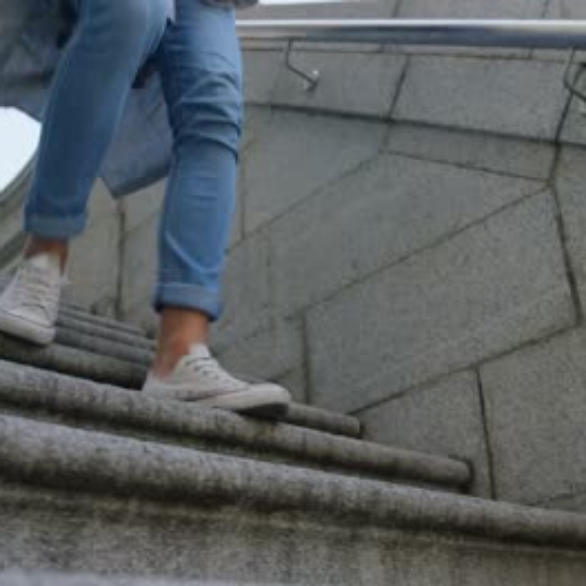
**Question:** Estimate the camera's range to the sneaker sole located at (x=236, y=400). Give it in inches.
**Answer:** ~100.0 in

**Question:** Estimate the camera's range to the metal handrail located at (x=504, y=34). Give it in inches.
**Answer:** ~112.6 in

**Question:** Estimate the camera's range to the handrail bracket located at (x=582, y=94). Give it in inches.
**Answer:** ~114.0 in

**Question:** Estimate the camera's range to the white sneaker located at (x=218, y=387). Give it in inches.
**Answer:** ~100.1 in

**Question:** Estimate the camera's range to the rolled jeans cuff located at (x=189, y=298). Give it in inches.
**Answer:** ~102.6 in

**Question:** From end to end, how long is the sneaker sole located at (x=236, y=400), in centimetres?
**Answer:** ~26.9 cm

